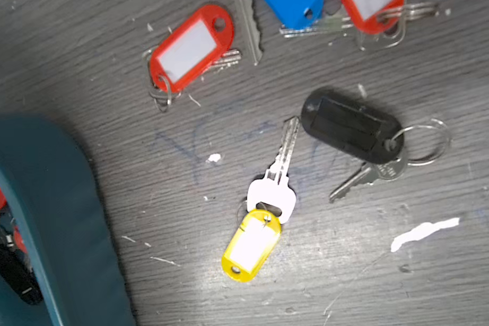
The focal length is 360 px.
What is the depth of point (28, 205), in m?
0.158
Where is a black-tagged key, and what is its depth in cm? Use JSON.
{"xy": [342, 122], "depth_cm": 16.7}
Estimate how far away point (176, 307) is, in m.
0.239
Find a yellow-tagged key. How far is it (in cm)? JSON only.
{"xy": [257, 235], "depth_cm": 19.7}
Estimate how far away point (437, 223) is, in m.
0.174
